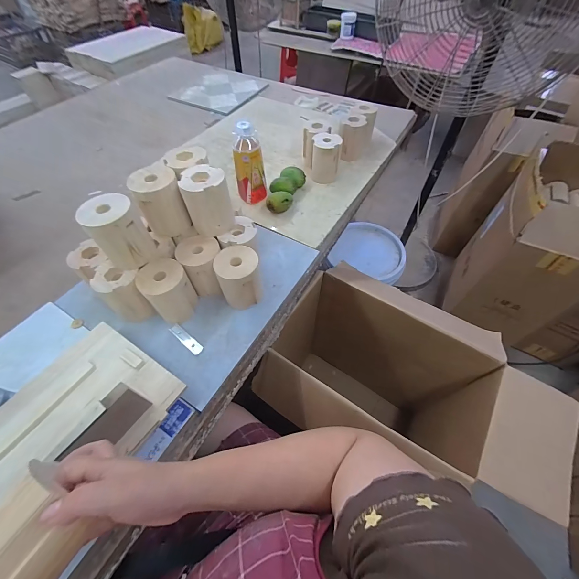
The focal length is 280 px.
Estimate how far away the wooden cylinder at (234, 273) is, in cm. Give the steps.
Endpoints: (237, 245), (238, 309)
Physical size ≈ 12.3 cm
Size in pixels = √((238 - 237)² + (309 - 245)²) = 64 px
Depth = focal length · physical size / size in pixels = 280 · 12.3 / 64 = 53.8 cm
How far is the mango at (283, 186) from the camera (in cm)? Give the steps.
Endpoints: (269, 186), (297, 188)
Physical size ≈ 7.3 cm
Size in pixels = √((297 - 269)² + (188 - 186)²) = 28 px
Depth = focal length · physical size / size in pixels = 280 · 7.3 / 28 = 73.0 cm
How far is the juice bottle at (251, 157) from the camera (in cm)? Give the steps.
Endpoints: (242, 121), (254, 204)
Physical size ≈ 20.4 cm
Size in pixels = √((254 - 242)² + (204 - 121)²) = 84 px
Depth = focal length · physical size / size in pixels = 280 · 20.4 / 84 = 68.0 cm
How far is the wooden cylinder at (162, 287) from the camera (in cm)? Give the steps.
Endpoints: (145, 265), (190, 318)
Physical size ≈ 12.9 cm
Size in pixels = √((190 - 145)² + (318 - 265)²) = 70 px
Depth = focal length · physical size / size in pixels = 280 · 12.9 / 70 = 51.6 cm
